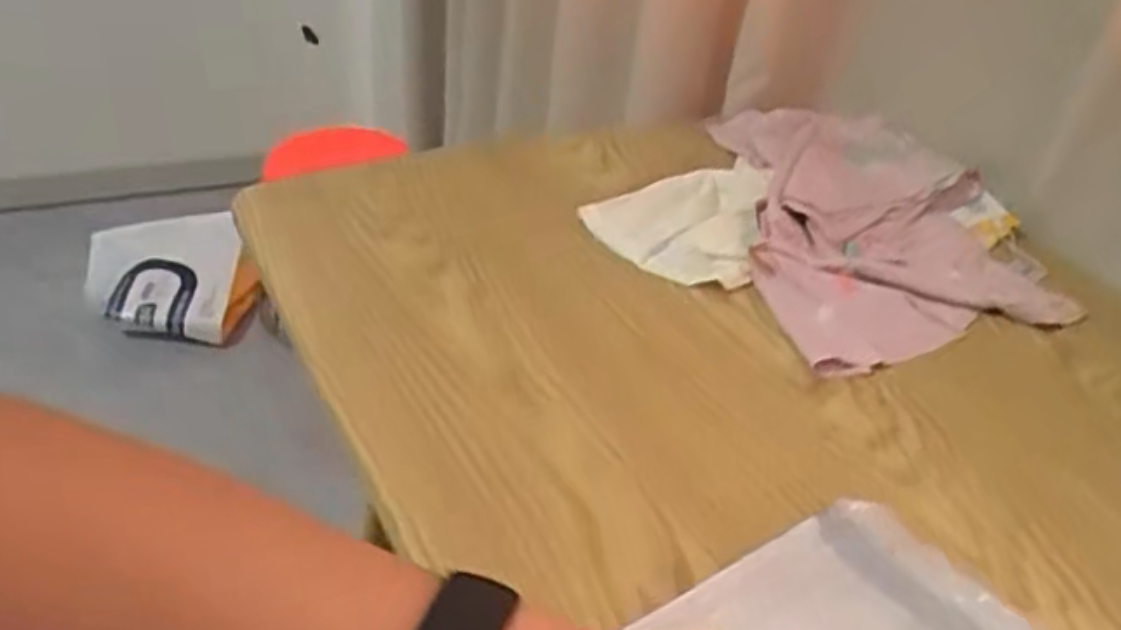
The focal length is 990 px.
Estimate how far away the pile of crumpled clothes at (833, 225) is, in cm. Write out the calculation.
Edges: (581, 209), (1082, 316)
Actual size ~ 41.6 cm
Size in pixels = sqrt((1082 - 581)**2 + (316 - 209)**2) = 512 px
Depth = focal length * actual size / size in pixels = 990 * 41.6 / 512 = 80.4 cm
